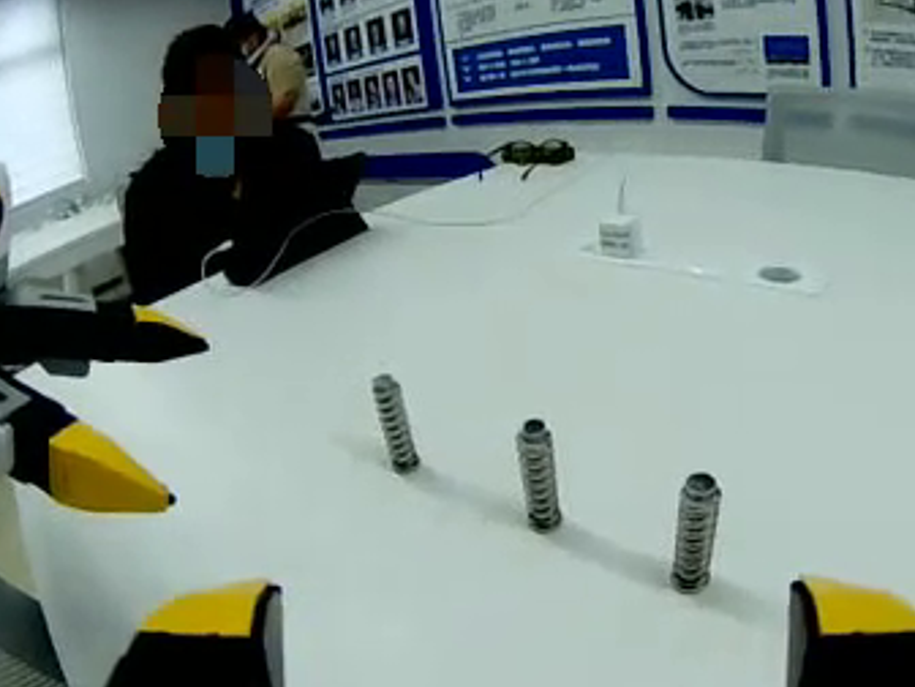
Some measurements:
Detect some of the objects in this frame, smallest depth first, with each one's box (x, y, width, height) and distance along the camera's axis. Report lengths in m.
metal spring: [670, 472, 52, 122]; 0.198 m
metal spring: [517, 420, 47, 112]; 0.243 m
metal spring: [373, 373, 46, 101]; 0.293 m

